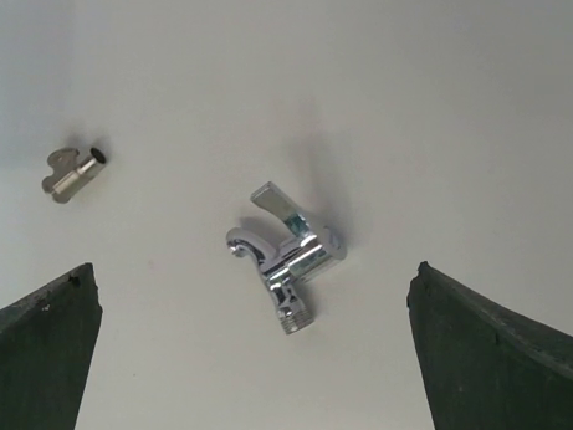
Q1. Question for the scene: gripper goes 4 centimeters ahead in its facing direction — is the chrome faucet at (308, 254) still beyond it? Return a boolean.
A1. true

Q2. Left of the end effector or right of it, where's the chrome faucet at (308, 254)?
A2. right

